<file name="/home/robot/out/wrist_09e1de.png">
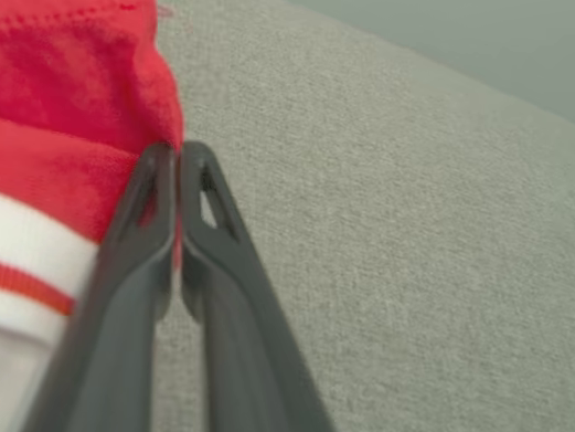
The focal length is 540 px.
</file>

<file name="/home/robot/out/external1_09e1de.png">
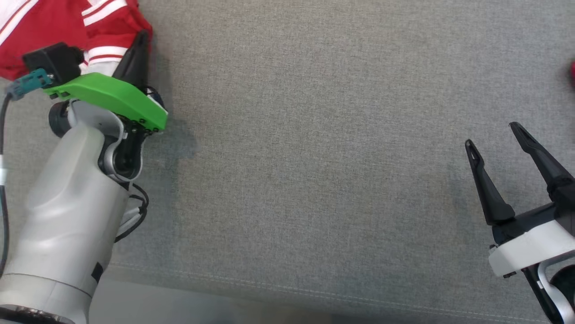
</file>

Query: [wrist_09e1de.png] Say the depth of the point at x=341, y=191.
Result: ~210 mm
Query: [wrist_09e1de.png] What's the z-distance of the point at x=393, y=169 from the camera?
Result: ~235 mm
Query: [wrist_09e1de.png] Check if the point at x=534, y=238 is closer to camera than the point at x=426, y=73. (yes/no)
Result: Yes
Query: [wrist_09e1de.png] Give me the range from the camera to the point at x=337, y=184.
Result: ~211 mm
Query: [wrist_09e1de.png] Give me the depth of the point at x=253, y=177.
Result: ~190 mm
